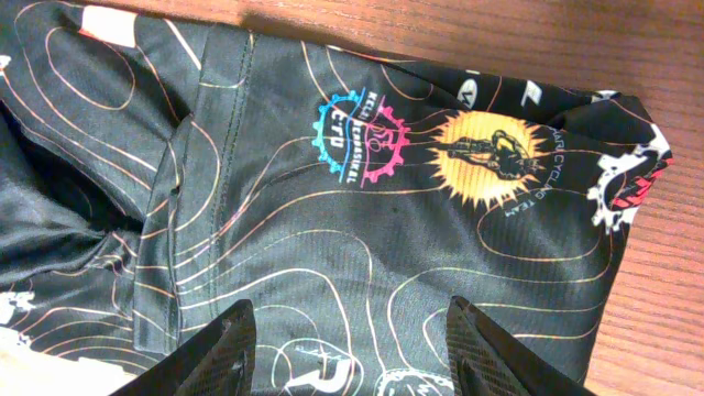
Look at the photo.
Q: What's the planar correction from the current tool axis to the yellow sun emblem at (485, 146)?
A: Move the gripper 4.8 cm right and 3.5 cm up.
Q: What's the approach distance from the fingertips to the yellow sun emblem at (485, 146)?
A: Looks like 5.0 cm.
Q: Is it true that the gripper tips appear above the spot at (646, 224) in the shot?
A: No.
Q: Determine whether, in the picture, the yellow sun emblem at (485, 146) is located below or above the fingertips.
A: In the picture, the yellow sun emblem at (485, 146) is above the fingertips.
